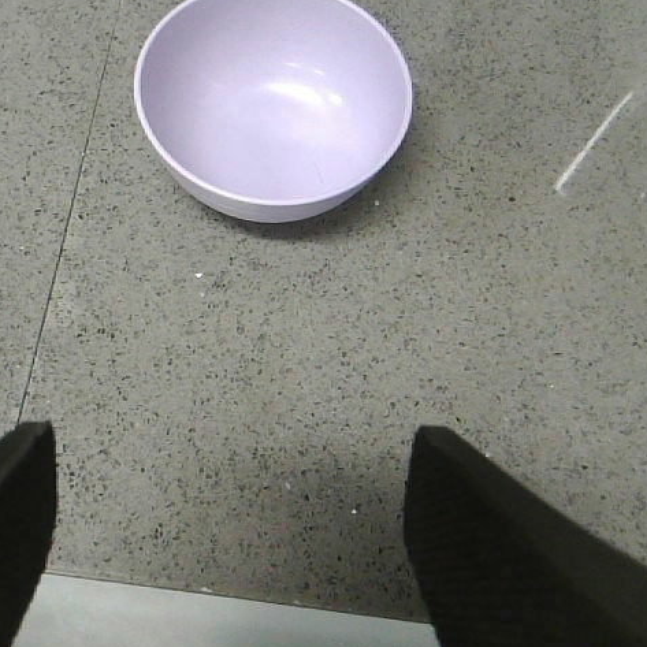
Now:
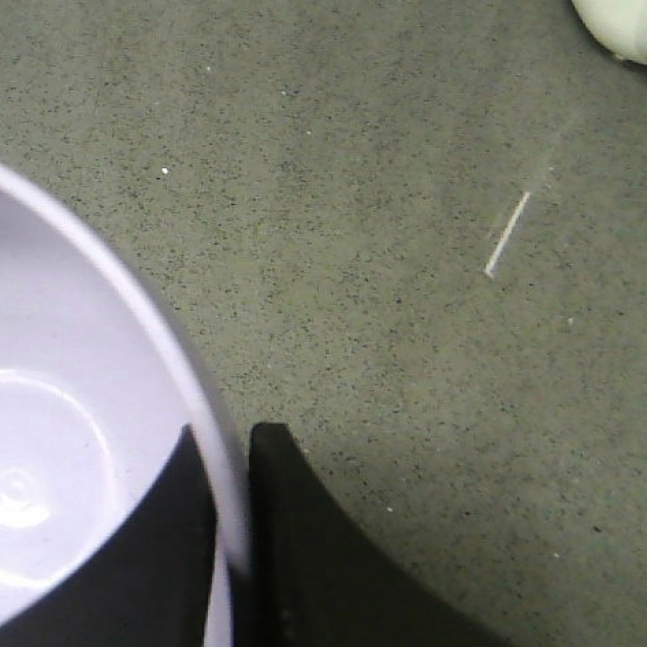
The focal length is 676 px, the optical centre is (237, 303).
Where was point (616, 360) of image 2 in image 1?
out of view
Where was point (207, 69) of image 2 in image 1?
out of view
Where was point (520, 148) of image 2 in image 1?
out of view
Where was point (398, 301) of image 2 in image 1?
[510, 200]
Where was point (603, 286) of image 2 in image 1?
out of view
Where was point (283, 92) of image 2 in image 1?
out of view
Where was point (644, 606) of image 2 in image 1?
out of view
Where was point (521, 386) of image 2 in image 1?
out of view
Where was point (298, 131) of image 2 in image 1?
out of view
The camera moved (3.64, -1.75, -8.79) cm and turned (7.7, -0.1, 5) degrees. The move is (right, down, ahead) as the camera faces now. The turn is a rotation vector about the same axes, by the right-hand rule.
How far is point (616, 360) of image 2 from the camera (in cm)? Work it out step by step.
Same point in image 1: out of view, so can't triangulate
Depth by eye ≈ 44.4 cm
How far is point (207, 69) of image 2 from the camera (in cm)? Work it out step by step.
Same point in image 1: out of view, so can't triangulate
Depth by eye ≈ 58.6 cm
